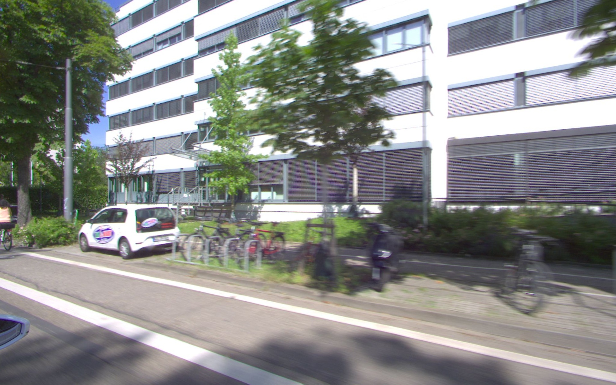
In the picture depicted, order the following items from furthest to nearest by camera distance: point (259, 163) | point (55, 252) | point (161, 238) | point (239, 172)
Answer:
point (259, 163) > point (239, 172) > point (55, 252) > point (161, 238)

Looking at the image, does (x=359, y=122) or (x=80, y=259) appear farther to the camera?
(x=80, y=259)

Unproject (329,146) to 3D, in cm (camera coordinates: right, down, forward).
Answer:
(43, -100, 636)

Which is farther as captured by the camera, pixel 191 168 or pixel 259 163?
pixel 191 168

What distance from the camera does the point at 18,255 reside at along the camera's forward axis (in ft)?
29.4

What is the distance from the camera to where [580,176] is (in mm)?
14232

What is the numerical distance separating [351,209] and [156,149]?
2109 centimetres

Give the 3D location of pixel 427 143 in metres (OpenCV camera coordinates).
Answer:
(6.36, -2.80, 16.79)

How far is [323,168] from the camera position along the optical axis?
724 inches

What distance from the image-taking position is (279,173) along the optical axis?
19916 millimetres

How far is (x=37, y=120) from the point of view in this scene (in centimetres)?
1325

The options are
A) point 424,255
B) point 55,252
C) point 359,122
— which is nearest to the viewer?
point 359,122

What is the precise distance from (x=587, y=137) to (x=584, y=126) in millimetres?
476

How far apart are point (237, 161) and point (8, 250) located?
10.4m

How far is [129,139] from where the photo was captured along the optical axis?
31594 millimetres

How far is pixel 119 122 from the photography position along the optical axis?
3294cm

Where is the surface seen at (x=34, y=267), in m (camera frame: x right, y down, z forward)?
(-6.36, 1.54, 7.31)

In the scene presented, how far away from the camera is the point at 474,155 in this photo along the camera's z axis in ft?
51.1

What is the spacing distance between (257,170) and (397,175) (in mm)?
9301

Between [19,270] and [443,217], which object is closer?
[19,270]

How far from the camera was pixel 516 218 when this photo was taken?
957 centimetres

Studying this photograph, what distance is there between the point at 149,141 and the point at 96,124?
506 inches

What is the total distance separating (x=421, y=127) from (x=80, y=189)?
30574mm
